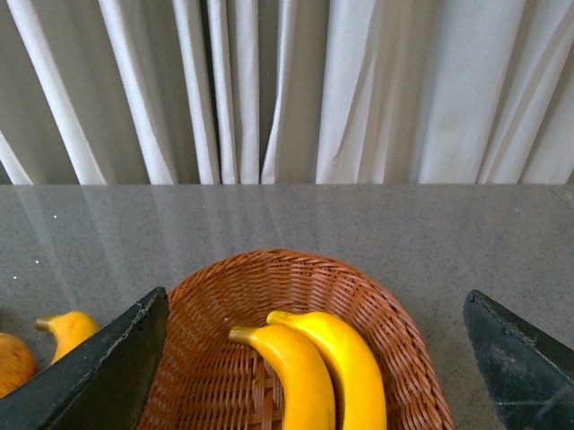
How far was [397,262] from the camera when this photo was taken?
0.472 meters

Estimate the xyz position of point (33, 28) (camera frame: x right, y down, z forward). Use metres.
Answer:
(-0.374, -0.282, 0.523)

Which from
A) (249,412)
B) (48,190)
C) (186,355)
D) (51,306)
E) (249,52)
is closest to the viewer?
(249,412)

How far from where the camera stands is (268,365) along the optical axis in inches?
13.12

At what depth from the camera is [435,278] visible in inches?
17.57

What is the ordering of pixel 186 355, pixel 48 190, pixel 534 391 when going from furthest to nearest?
1. pixel 48 190
2. pixel 186 355
3. pixel 534 391

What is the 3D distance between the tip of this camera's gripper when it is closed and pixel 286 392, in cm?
20.9

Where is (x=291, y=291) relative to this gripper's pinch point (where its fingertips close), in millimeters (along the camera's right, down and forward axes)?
(-4, 57, 290)

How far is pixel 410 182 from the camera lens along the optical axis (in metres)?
0.676

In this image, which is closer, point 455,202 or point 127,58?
point 127,58

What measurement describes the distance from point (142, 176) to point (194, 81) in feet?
0.796

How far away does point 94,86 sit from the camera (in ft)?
2.003

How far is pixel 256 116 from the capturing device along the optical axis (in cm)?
59.7

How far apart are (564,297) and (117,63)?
0.698 m

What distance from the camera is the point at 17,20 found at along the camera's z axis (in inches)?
20.50

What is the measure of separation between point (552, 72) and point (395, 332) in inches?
18.59

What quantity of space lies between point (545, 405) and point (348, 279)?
0.287 metres

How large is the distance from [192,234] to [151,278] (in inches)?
4.04

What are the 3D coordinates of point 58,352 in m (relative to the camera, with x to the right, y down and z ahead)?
(-0.207, 0.121, 0.321)

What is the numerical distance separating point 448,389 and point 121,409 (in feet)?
1.077

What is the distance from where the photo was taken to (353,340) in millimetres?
309

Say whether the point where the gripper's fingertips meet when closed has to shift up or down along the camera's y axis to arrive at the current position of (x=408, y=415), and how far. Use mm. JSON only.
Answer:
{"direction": "down", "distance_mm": 124}

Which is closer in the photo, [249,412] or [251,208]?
[249,412]

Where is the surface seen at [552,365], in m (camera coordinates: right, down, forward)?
(0.053, 0.029, 0.070)

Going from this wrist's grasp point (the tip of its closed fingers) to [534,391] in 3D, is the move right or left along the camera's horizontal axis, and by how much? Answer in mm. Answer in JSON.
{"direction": "right", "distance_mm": 44}

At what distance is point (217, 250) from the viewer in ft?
1.656

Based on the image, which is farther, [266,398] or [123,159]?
[123,159]
